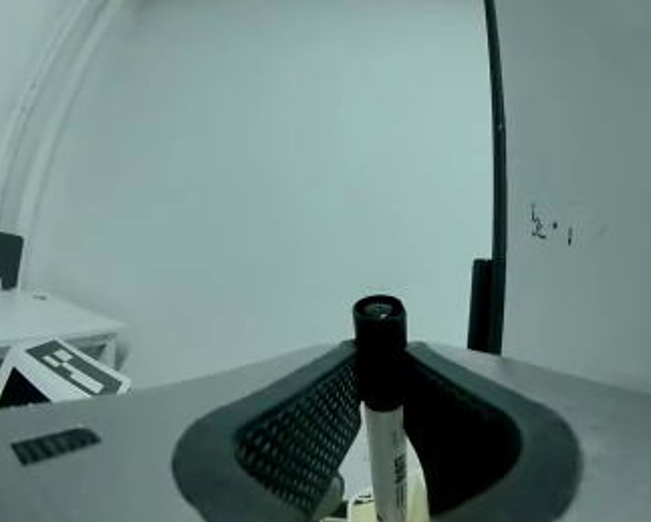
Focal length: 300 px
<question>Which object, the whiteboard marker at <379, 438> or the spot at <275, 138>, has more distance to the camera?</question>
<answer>spot at <275, 138></answer>
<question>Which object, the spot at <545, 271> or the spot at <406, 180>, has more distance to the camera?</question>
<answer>spot at <406, 180></answer>
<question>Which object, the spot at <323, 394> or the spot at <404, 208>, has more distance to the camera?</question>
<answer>spot at <404, 208></answer>
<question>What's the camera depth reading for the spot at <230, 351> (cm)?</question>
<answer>151</answer>
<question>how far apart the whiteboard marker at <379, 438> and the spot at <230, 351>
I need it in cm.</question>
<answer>151</answer>
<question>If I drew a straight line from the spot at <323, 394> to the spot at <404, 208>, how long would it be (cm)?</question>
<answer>138</answer>
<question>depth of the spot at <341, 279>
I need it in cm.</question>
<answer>143</answer>
